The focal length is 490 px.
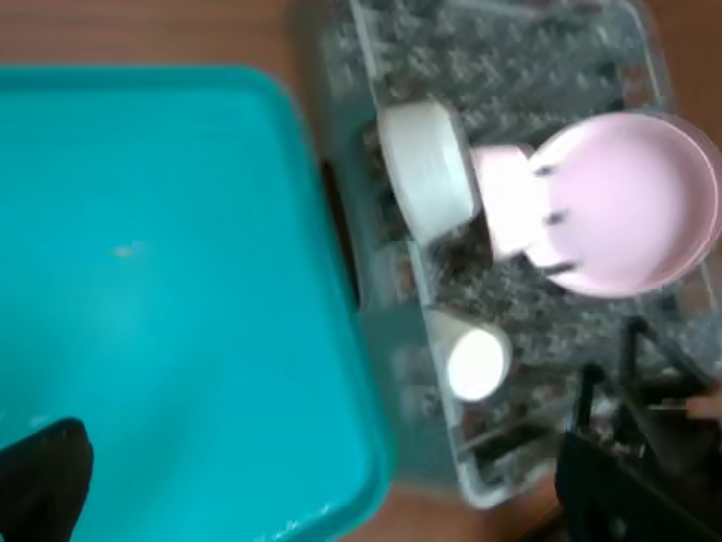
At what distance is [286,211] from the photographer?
446 mm

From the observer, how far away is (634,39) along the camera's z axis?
27.34 inches

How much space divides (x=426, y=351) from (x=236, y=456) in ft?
0.57

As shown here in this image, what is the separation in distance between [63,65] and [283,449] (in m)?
0.35

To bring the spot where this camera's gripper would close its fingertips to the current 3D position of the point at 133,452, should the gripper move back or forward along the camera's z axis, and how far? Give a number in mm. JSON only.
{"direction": "forward", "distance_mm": 245}

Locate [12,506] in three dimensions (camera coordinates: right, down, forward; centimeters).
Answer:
(-5.2, 3.5, 6.8)

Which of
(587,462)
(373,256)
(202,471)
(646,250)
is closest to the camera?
(587,462)

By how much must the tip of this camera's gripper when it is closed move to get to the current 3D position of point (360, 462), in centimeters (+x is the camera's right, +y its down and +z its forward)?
(0.6, 13.9, 34.6)

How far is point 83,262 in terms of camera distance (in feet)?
1.13

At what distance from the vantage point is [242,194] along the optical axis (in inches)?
16.73

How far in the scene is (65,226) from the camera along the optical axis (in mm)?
341

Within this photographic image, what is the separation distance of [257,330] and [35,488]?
13.30 inches

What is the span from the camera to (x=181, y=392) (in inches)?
14.38

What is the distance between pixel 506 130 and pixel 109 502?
55.4cm

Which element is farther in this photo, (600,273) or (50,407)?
(600,273)

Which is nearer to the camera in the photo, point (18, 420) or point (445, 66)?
point (18, 420)

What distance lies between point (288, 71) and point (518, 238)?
0.27 m

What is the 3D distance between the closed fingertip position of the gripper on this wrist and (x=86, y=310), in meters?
0.31

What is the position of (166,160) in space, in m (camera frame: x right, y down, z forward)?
(-0.161, -0.091, 0.391)

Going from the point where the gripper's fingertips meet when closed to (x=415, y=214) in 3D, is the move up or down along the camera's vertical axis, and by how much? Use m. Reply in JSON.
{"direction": "up", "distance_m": 0.080}

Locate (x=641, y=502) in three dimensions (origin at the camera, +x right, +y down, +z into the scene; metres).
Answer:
(0.041, 0.034, 0.074)

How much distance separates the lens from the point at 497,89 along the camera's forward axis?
60.5 cm

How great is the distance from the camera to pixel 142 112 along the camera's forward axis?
38.7 cm

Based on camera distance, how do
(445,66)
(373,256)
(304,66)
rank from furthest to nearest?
(445,66)
(304,66)
(373,256)

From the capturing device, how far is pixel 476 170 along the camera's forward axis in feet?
1.49

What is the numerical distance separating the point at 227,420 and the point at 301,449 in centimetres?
7.1

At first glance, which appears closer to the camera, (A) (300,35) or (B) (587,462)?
(B) (587,462)
